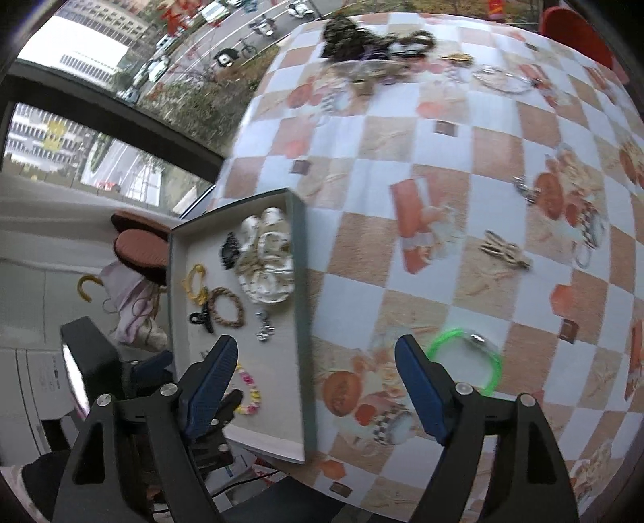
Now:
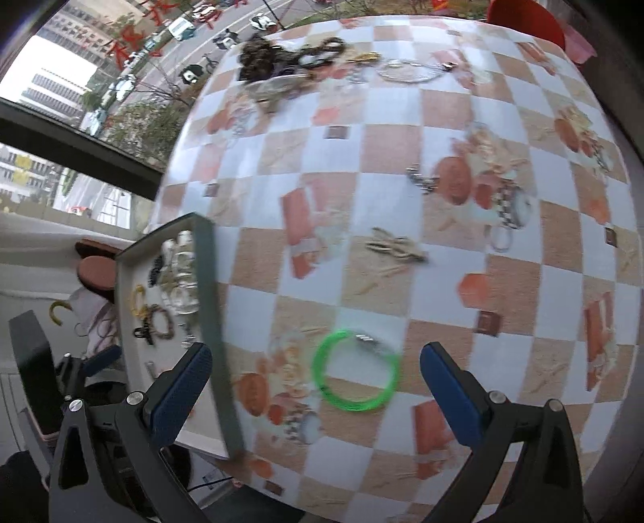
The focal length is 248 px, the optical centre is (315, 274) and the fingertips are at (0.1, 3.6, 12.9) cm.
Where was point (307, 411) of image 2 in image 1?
[402, 411]
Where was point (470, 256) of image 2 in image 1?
[561, 268]
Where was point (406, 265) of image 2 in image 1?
[513, 271]
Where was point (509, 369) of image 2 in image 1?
[577, 374]
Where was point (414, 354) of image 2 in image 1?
[512, 355]
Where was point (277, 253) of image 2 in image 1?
[386, 244]
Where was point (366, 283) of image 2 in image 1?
[479, 285]
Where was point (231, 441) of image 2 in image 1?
[308, 443]
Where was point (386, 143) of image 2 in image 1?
[492, 148]
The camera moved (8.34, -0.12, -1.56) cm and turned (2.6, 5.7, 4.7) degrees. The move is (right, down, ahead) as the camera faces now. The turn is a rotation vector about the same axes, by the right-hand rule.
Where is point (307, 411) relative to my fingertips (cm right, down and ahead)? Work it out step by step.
Match in image 1: (402, 411)
Lens distortion: too large to triangulate
Depth ≈ 22.2 cm
Right of the camera ≈ -0.8 cm
Down from the camera ≈ 13.8 cm
Offset = (right, down, depth) − fingertips = (-0.8, 13.8, 22.2) − (0.1, 3.6, 12.9) = (-0.9, 10.2, 9.3) cm
Between the fingers? no
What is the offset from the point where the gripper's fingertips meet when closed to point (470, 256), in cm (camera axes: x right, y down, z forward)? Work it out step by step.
Match in image 1: (561, 268)
Lens distortion: too large to triangulate
Depth ≈ 18.7 cm
Right of the camera ≈ 13.6 cm
Down from the camera ≈ -1.6 cm
Offset = (right, down, depth) − fingertips = (13.6, -1.6, 18.7) − (0.1, 3.6, 12.9) = (13.5, -5.2, 5.8) cm
Between the fingers? no
